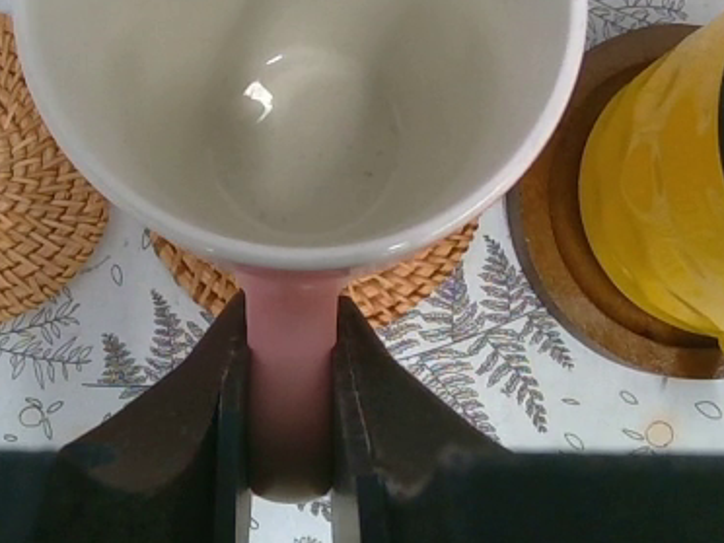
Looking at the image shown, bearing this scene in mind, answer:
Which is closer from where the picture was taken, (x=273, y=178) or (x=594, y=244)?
(x=273, y=178)

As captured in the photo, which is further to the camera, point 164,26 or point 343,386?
point 164,26

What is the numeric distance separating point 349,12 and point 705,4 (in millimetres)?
159

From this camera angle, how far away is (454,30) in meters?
0.133

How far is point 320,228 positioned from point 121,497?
0.114 m

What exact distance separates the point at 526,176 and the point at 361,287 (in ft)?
0.198

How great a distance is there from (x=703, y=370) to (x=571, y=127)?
8.3 centimetres

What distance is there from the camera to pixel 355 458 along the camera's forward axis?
0.253 feet

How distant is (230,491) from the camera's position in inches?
3.35

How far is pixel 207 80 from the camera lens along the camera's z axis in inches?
5.78

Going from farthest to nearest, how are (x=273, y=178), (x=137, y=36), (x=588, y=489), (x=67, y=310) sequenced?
1. (x=67, y=310)
2. (x=273, y=178)
3. (x=137, y=36)
4. (x=588, y=489)

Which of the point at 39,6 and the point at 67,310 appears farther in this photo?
the point at 67,310

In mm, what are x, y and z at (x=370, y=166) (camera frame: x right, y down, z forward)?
(2, -22, 156)

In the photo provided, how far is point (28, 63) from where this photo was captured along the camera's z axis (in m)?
0.098

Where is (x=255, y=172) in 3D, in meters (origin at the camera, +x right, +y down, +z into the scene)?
(-0.022, -0.021, 0.155)

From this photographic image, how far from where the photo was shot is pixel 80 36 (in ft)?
0.358

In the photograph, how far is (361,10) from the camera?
5.74 inches

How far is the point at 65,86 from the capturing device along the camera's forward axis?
10.3 centimetres

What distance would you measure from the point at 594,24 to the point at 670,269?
0.100 m

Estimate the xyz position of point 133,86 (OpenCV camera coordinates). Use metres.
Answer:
(-0.039, -0.031, 0.125)

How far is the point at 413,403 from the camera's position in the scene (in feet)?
0.314

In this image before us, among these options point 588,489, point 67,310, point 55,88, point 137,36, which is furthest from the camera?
point 67,310
